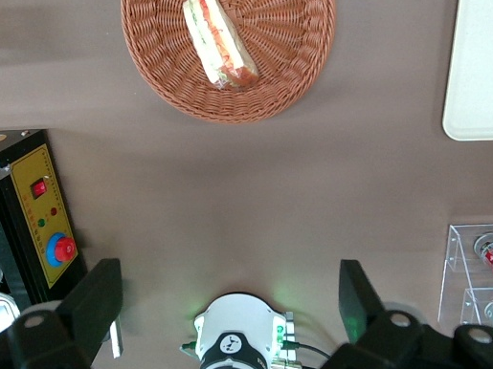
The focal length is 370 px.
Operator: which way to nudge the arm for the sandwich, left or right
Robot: Should be left.
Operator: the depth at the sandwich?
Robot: Looks like 48.0 cm.
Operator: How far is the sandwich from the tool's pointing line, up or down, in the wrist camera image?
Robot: You need 13.7 cm up.
